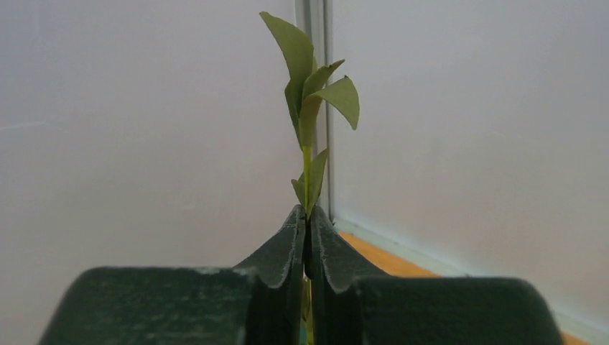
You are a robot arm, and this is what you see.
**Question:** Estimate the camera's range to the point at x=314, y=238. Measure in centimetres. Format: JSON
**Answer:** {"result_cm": 10.1}

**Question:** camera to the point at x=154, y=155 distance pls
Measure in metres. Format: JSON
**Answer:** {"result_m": 0.250}

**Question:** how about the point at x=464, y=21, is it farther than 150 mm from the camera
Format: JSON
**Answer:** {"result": true}

